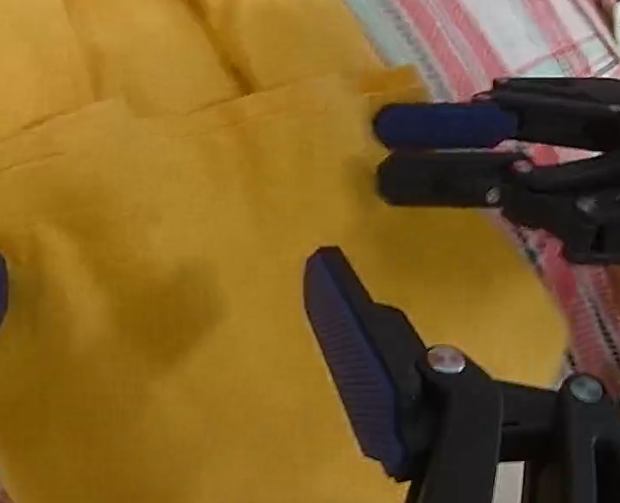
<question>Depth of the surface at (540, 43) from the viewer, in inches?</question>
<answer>~14.3 inches</answer>
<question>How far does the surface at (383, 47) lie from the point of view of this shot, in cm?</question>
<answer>~24.0 centimeters</answer>
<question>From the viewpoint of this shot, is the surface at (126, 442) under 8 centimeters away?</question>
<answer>No</answer>
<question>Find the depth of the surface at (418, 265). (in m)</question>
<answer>~0.196 meters</answer>
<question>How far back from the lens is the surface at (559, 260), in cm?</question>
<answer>~28.1 centimeters</answer>
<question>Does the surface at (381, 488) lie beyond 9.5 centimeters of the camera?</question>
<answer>Yes</answer>
